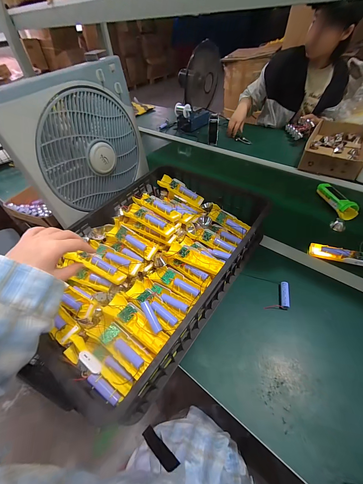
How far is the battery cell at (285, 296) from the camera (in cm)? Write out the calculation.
Opposite edges: (284, 281), (285, 308)
True span ≈ 6.5 cm
Span in pixels = √((285 - 284)² + (308 - 281)²) = 27 px
Focal length ≈ 210 px
Depth = focal length × true span / span in pixels = 210 × 6.5 / 27 = 50.6 cm
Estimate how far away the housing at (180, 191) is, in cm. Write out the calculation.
Opposite edges: (161, 178), (200, 206)
True span ≈ 16.0 cm
Span in pixels = √((200 - 161)² + (206 - 178)²) = 48 px
Depth = focal length × true span / span in pixels = 210 × 16.0 / 48 = 70.0 cm
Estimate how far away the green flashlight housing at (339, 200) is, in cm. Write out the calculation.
Opposite edges: (316, 188), (356, 216)
True span ≈ 16.7 cm
Span in pixels = √((356 - 316)² + (216 - 188)²) = 49 px
Depth = focal length × true span / span in pixels = 210 × 16.7 / 49 = 71.6 cm
